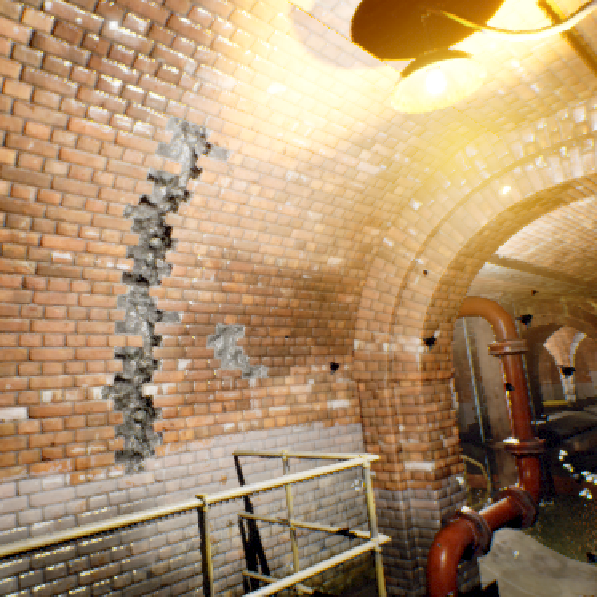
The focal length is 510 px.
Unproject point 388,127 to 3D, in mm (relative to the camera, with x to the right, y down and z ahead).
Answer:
(693, -1384, 4384)

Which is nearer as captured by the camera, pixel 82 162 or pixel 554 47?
pixel 82 162

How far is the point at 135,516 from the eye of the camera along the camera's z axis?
205 cm

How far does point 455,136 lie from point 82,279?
3.50 m

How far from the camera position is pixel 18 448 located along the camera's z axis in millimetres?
2961

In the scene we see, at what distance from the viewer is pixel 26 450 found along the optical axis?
3.00 m

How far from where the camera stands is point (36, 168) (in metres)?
2.86

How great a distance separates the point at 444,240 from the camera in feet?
17.5

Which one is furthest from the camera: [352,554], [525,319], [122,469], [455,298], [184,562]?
[455,298]

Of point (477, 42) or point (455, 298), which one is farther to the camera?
point (455, 298)

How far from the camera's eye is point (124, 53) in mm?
2782

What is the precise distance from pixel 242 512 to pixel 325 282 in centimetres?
232

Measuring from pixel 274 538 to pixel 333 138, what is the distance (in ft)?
11.2

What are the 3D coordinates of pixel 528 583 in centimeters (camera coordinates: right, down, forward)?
(265, 336, 637)

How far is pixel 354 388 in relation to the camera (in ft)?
18.7

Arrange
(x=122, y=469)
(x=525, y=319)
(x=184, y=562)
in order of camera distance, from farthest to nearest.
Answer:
(x=184, y=562), (x=122, y=469), (x=525, y=319)

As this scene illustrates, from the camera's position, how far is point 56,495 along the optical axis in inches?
122

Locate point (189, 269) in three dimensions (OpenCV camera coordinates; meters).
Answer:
(-0.87, -0.22, 3.96)

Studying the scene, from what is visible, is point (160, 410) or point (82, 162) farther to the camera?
point (160, 410)

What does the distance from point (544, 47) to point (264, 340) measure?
295 centimetres

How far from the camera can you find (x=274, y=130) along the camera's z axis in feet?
12.4

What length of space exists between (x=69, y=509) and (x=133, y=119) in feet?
8.36

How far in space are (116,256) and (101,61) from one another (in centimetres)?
126
